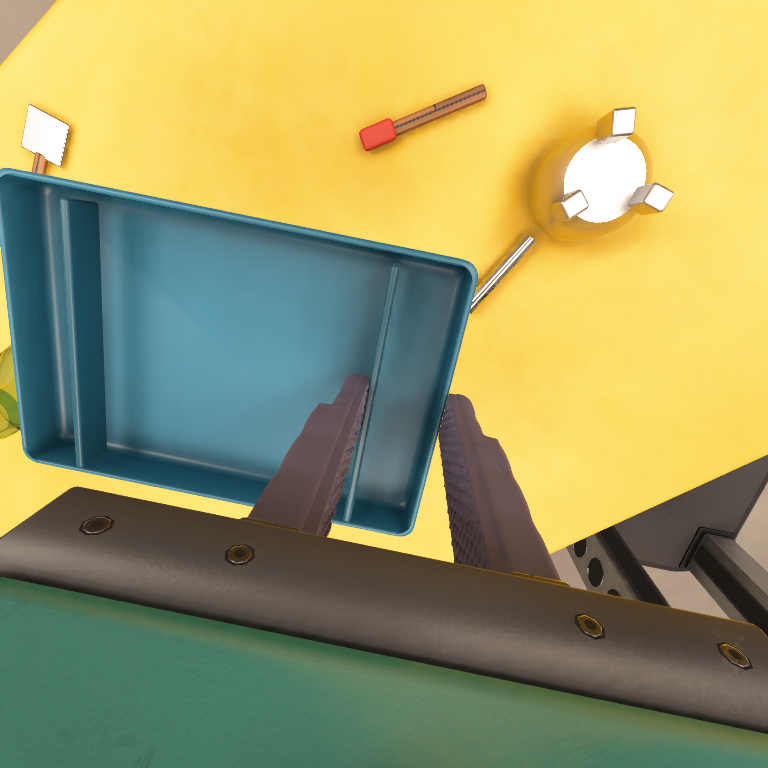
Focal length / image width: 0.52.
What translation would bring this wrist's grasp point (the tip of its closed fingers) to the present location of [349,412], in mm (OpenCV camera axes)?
(-23, 0, -49)

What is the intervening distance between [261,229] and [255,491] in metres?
0.143

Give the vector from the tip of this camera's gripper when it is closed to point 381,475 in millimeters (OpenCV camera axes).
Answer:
(-12, 43, 38)

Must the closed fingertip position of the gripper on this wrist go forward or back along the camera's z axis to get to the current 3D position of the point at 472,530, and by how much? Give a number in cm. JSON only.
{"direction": "back", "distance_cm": 9.7}

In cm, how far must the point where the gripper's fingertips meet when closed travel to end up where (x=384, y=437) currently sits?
3.7

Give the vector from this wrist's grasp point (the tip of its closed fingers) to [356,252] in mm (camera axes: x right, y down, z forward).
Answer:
(-24, -77, -1)

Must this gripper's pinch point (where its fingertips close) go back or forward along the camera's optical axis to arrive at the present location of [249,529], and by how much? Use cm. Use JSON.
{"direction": "back", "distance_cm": 13.3}

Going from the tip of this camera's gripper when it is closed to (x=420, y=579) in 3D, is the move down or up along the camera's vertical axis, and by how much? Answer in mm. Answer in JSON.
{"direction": "down", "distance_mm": 22}

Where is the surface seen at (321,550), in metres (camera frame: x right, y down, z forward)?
(-0.011, 0.029, 0.073)

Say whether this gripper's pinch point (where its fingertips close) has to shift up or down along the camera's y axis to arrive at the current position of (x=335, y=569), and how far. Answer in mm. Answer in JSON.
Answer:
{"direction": "down", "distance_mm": 20}

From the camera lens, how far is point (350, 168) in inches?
17.02

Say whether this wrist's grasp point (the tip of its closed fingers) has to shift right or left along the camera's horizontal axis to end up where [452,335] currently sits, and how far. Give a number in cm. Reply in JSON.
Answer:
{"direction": "right", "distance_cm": 2.4}

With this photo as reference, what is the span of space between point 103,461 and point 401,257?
0.204 metres

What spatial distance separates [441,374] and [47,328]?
21.5 cm

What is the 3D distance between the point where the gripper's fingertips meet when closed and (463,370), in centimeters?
29.9

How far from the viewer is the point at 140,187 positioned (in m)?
0.453

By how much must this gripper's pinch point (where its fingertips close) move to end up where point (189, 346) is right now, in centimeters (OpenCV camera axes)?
(-11.7, -3.2, 2.0)

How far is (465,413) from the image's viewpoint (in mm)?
180

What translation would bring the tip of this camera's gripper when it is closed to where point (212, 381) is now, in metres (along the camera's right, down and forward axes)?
(-0.107, -0.013, 0.026)

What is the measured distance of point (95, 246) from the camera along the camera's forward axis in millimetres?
200
